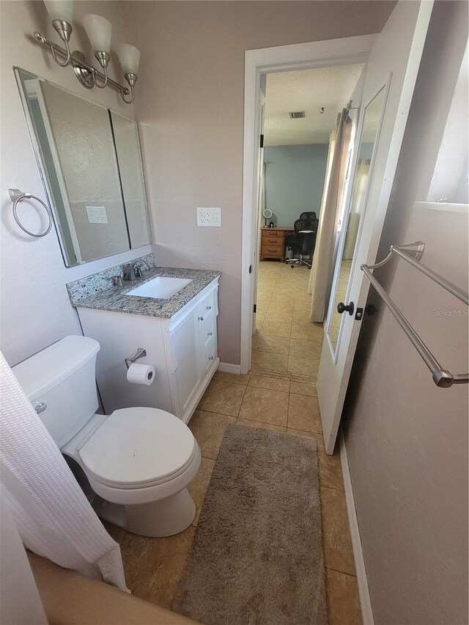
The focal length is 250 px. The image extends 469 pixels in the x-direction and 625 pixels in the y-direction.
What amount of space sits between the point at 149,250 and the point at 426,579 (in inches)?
82.0

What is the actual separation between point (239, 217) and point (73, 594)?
6.08 ft

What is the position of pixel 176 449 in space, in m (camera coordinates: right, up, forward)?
(-0.24, -0.56, 1.03)

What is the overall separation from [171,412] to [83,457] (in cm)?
54

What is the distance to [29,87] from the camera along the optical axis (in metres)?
1.05

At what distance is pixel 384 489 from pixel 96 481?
106 centimetres

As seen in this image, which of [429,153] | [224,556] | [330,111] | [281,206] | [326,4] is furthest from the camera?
[281,206]

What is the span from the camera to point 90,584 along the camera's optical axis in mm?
771

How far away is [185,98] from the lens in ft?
5.09

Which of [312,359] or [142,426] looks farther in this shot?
[312,359]

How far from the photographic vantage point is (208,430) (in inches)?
65.2

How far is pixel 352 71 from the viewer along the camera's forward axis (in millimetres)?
2104

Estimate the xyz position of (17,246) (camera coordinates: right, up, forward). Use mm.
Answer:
(-909, 277, 1052)

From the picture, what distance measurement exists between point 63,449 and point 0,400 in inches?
28.4

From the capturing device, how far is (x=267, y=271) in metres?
5.21

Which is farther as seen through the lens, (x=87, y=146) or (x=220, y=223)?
(x=220, y=223)

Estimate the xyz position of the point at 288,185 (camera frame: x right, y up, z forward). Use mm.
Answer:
(1230, 2894, 5719)

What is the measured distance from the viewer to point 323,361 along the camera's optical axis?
1799 millimetres

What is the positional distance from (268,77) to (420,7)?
196 centimetres

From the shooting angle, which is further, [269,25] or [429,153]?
[269,25]

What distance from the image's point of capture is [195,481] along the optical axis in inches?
53.4

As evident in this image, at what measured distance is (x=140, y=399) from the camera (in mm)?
1495

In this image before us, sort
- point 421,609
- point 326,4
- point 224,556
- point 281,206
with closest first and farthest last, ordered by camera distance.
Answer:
point 421,609 < point 224,556 < point 326,4 < point 281,206
